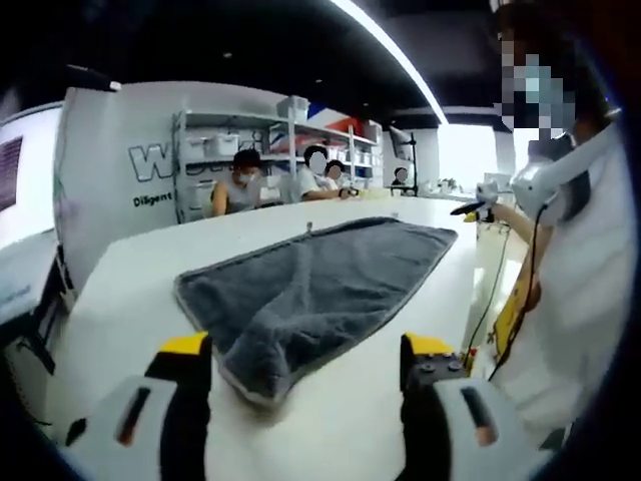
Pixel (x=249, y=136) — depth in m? 3.4 metres
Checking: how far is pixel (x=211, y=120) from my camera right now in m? 2.3 metres
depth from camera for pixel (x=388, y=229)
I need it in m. 0.6 metres
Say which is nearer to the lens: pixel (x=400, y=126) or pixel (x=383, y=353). Pixel (x=383, y=353)
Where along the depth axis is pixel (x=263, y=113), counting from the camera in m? 3.3 metres
